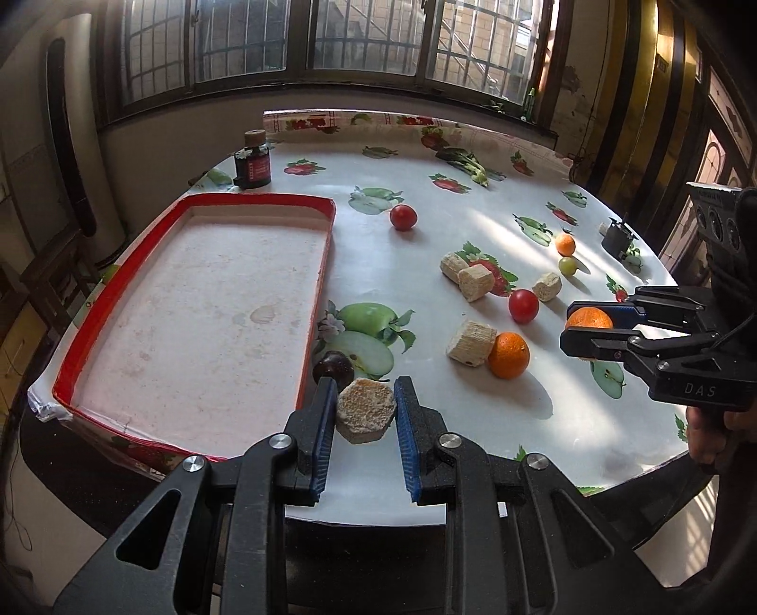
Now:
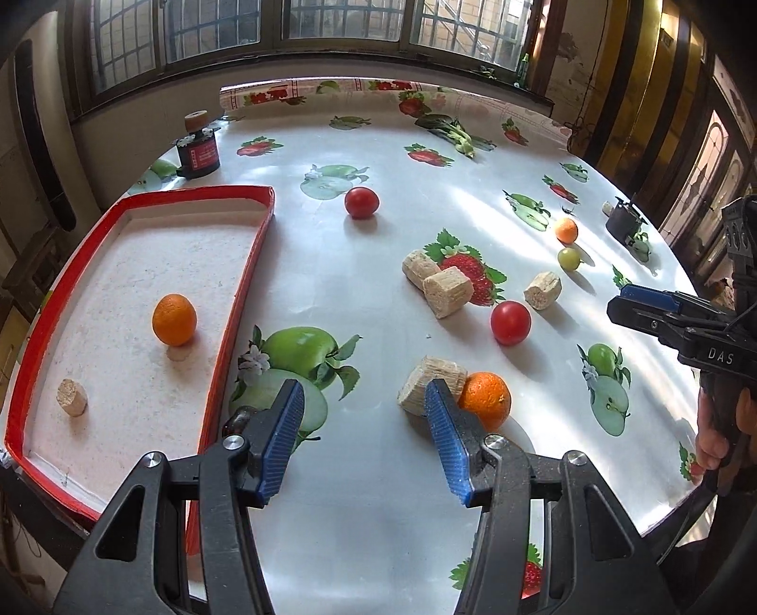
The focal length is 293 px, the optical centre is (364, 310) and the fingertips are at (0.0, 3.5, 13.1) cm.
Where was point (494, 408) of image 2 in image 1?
[519, 354]
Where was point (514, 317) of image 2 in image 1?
[526, 302]
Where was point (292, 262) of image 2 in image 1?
[350, 258]
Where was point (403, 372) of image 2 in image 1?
[448, 335]
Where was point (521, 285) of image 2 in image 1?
[529, 283]
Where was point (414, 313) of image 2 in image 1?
[451, 298]
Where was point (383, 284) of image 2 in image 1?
[425, 277]
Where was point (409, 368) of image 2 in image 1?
[452, 333]
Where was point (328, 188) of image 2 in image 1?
[372, 206]
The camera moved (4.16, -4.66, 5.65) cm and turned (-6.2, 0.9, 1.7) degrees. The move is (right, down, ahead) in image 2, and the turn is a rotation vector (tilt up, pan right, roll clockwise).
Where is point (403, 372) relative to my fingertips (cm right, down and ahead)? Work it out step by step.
Match in image 1: (448, 335)
Lens distortion: small
With the camera's turn undone = (448, 335) rotated by (6.2, -0.9, -1.7) degrees = (443, 301)
Parallax in y = 301 - 372 = -71 px
Pixels from centre = 301 - 310 = -9 px
Depth = (focal length * move down - pixels from centre * move ahead) / parallax = (293 * (-4.66) - (-9) * 5.65) / (-71) = (-1365.38 - (-50.85)) / (-71) = -1314.53 / (-71) = 18.5 cm
Right of the camera = (x - centre x) * depth / focal length = (403 - 364) * 18.5 / 293 = 2.5 cm
Down from the camera = (y - centre y) * depth / focal length = (372 - 310) * 18.5 / 293 = 3.9 cm
From the fingertips = (right, down, depth) - fingertips = (2.5, 3.9, 18.5) - (0.0, 3.5, 13.1) = (2.5, 0.4, 5.4) cm
If I closed now, would that point be between the fingertips? no
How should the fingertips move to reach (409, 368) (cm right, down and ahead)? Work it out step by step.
Match in image 1: (452, 333)
Lens distortion: small
With the camera's turn undone = (452, 333) rotated by (6.2, -0.9, -1.7) degrees = (447, 299)
Parallax in y = 299 - 368 = -69 px
Pixels from centre = 299 - 310 = -11 px
Depth = (focal length * move down - pixels from centre * move ahead) / parallax = (293 * (-4.66) - (-11) * 5.65) / (-69) = (-1365.38 - (-62.15)) / (-69) = -1303.23 / (-69) = 18.9 cm
Right of the camera ~ 3.0 cm
Down from the camera ~ 3.9 cm
From the fingertips = (right, down, depth) - fingertips = (3.0, 3.9, 18.9) - (0.0, 3.5, 13.1) = (3.0, 0.4, 5.8) cm
If I closed now, would that point be between the fingertips? no
